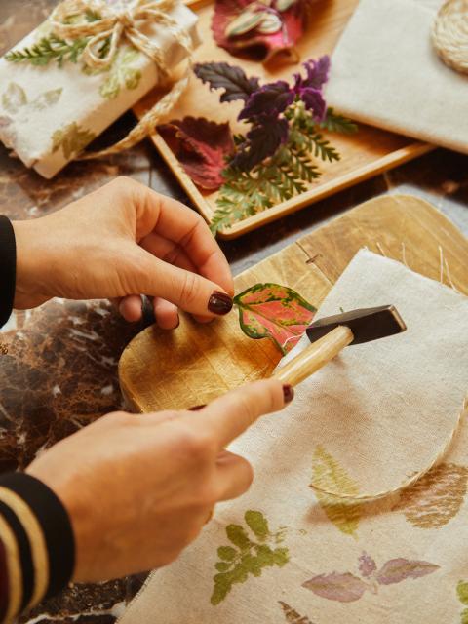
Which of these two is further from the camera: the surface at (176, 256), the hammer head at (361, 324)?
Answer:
the surface at (176, 256)
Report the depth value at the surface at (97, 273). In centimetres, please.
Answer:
77.2cm
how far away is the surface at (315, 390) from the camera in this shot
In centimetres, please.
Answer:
78.2cm
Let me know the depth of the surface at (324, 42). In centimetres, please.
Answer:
100.4cm
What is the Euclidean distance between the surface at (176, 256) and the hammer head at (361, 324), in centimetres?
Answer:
20.5cm
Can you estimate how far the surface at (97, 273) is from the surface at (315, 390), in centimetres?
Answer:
21.0cm
